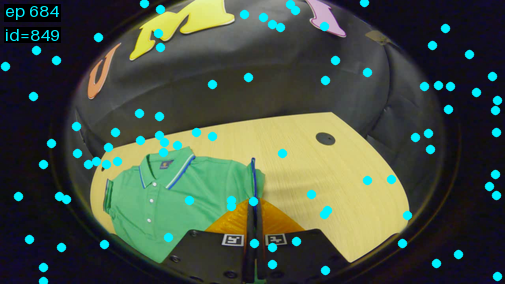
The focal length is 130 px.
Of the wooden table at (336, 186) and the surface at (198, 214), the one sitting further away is the wooden table at (336, 186).
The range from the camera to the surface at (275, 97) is 14 inches.
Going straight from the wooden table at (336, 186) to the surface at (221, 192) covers 8 inches.
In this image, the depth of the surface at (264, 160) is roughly 10 inches.
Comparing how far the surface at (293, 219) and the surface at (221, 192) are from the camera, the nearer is the surface at (293, 219).
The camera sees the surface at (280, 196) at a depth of 8 inches.
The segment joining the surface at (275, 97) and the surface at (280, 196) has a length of 12 inches.
